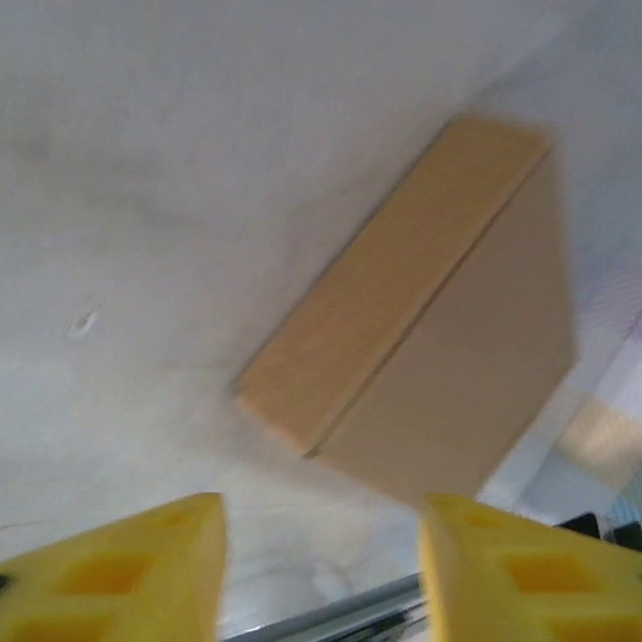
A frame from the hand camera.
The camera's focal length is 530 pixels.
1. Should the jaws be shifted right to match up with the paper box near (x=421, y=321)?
yes
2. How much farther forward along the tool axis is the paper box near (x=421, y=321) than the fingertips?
roughly 0.093 meters
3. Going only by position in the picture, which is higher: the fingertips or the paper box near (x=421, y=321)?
the paper box near (x=421, y=321)
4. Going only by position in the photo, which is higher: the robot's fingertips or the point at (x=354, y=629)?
the robot's fingertips
